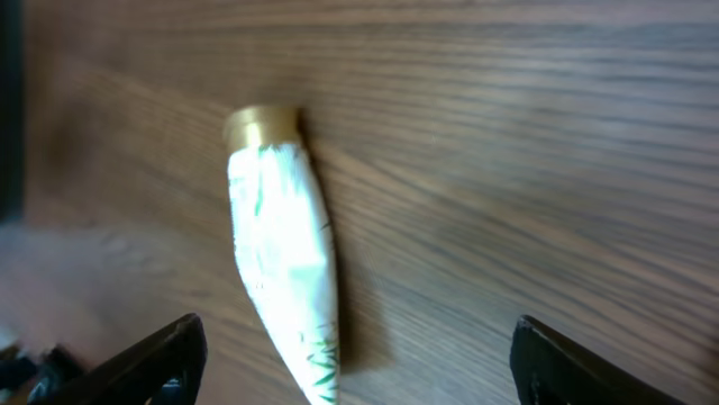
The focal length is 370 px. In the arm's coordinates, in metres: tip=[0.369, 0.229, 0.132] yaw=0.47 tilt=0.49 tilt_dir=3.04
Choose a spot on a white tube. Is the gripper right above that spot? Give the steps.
White tube: pixel (281, 221)
Spot straight below the gripper: (451, 224)
Error right in the image ≈ -0.093 m
Error up in the image ≈ 0.001 m
Image right, in the arm's axes = (cos(yaw), sin(yaw)) = (cos(0.47), sin(0.47)) = (0.892, 0.453)
Image up, in the arm's axes = (-sin(yaw), cos(yaw)) = (-0.453, 0.892)
Move = error right · image right + error up · image up = -0.093 · (0.892, 0.453) + 0.001 · (-0.453, 0.892) = (-0.083, -0.041) m
Target = tip + move = (0.369, 0.229) + (-0.083, -0.041) = (0.286, 0.188) m
Length of the move = √((-0.083)² + (-0.041)²) = 0.093 m
Lined up (within 0.02 m)? 0.093 ≥ 0.02, so no
